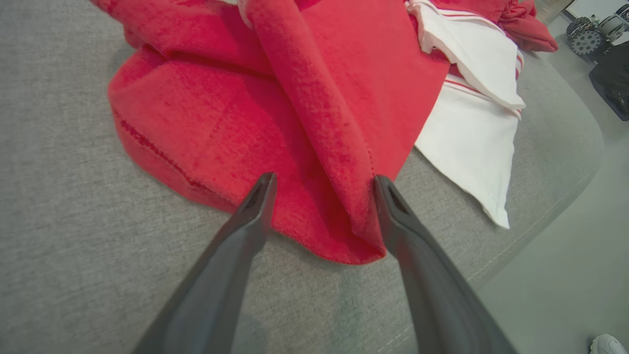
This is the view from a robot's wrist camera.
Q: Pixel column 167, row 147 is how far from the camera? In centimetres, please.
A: That's 9.8 centimetres.
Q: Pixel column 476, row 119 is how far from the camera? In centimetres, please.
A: That's 19.5 centimetres.
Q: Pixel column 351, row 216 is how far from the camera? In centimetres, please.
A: That's 10.5 centimetres.
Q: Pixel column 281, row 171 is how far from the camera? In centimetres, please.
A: That's 11.4 centimetres.
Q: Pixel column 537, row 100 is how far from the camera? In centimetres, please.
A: That's 29.2 centimetres.
